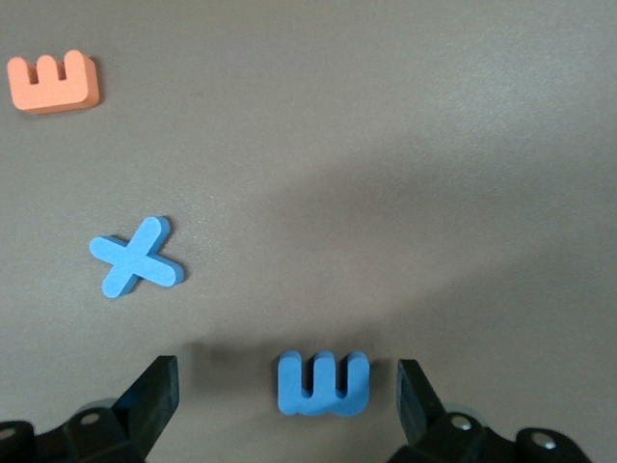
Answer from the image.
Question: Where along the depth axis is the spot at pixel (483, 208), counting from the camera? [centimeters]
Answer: It's about 15.3 cm away.

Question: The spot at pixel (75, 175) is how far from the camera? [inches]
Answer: It's roughly 6.1 in from the lens.

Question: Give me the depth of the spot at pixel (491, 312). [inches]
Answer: I'd estimate 6.1 in.

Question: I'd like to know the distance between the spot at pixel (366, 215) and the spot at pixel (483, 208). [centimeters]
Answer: Roughly 4.8 cm in a straight line.

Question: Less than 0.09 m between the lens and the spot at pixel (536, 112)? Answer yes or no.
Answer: No

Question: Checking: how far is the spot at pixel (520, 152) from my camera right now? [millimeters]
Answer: It's 151 mm away.

